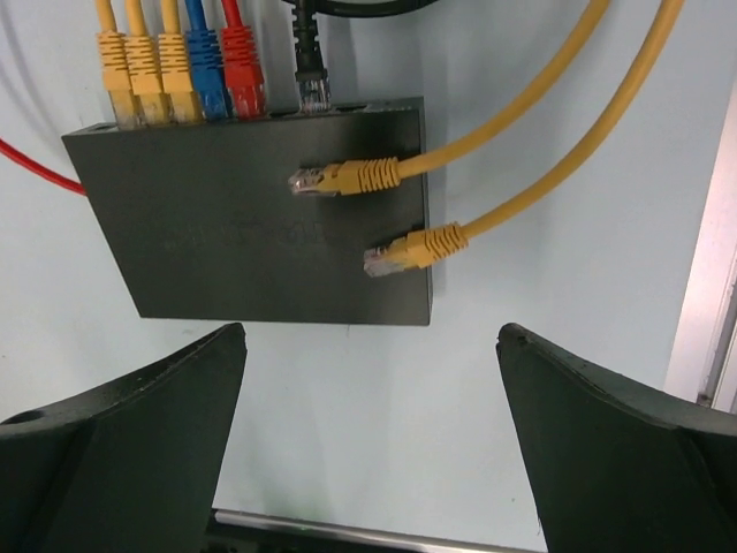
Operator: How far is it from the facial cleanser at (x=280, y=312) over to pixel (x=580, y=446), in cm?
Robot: I can't spot any facial cleanser.
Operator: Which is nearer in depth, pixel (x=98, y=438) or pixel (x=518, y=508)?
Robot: Pixel (x=98, y=438).
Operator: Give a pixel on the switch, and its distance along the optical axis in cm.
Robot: (x=230, y=242), 21.6 cm
